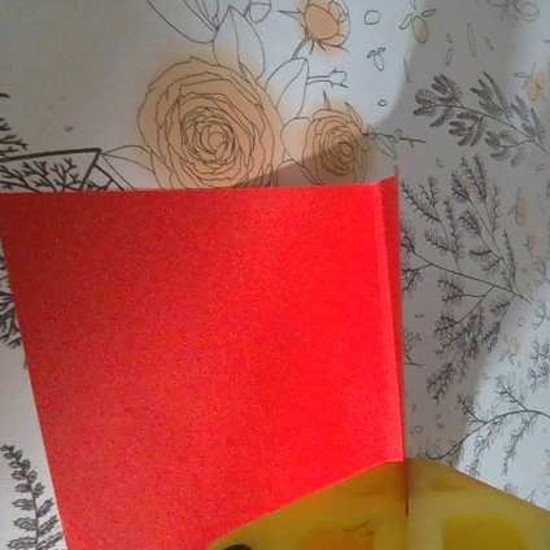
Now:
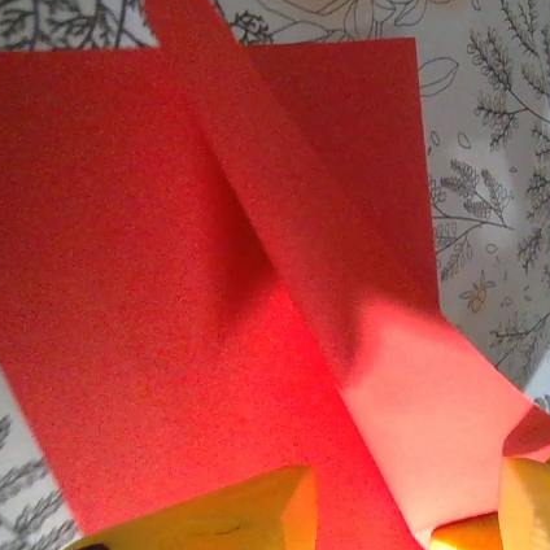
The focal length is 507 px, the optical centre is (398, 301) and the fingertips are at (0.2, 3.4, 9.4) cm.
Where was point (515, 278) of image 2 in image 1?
[425, 408]
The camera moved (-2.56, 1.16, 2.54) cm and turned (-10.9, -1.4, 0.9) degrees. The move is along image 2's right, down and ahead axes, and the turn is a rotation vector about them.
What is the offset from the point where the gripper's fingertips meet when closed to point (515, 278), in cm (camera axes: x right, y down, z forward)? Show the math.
In image 1: (425, 408)
Lens distortion: small
Corrected for the turn = (425, 408) rotated by (10.9, 1.4, -0.9) degrees = (438, 310)
Disparity in x = 438 − 515 = -77 px
Pixels from centre = 438 − 398 = 40 px
Depth = (focal length × move right − pixels from centre × move ahead) ÷ disparity = (507 × (-2.56) − 40 × 2.54) ÷ (-77) = (-1297.92 − 101.6) ÷ (-77) = -1399.52 ÷ (-77) = 18.2 cm
Right of the camera = (x − centre x) × depth ÷ focal length = (515 − 398) × 18.2 ÷ 507 = 4.2 cm
Down from the camera = (y − centre y) × depth ÷ focal length = (278 − 301) × 18.2 ÷ 507 = -0.8 cm
From the fingertips = (right, down, depth) − fingertips = (4.2, -0.8, 18.2) − (0.2, 3.4, 9.4) = (4.0, -4.2, 8.8) cm
If I closed now, would that point be between the fingertips? no
